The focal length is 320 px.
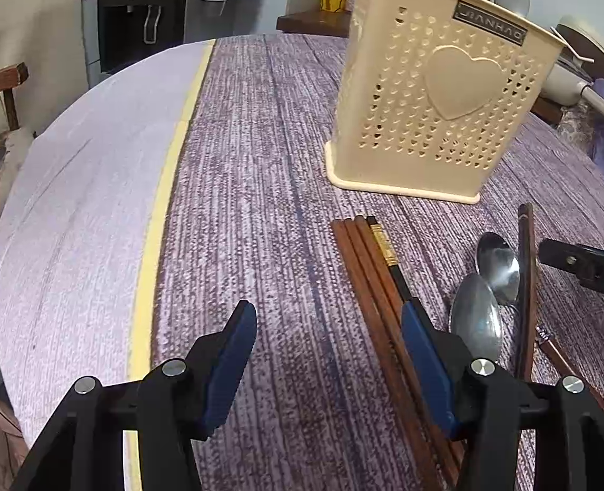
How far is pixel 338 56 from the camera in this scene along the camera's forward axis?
44.8cm

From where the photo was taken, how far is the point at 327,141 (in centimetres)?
26.0

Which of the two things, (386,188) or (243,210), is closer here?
(243,210)

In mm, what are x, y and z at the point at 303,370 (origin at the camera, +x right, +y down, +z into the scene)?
(0, 57, 140)

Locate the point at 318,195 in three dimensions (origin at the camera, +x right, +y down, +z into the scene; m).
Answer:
(0.011, -0.034, 0.218)

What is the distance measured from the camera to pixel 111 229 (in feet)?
0.573

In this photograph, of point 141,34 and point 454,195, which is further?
point 141,34

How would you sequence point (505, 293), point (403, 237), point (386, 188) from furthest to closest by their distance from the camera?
point (386, 188) → point (403, 237) → point (505, 293)

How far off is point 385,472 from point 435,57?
0.211 meters

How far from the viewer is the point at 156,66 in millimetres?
348

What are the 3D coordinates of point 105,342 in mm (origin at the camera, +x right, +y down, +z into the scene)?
(-96, 48, 131)

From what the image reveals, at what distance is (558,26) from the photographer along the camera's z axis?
1.992 feet

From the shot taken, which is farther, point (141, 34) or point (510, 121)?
point (141, 34)

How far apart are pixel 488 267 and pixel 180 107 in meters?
0.295

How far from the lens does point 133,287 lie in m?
0.153

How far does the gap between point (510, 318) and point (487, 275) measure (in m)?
0.034

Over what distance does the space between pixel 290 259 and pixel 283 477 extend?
113mm

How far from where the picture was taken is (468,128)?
18.6cm

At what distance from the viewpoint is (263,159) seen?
9.37 inches

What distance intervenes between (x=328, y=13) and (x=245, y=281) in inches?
37.23

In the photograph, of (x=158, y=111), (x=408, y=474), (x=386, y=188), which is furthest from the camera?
(x=158, y=111)

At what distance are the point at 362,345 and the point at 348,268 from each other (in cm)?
4.5

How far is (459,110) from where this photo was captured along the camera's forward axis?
0.573 ft
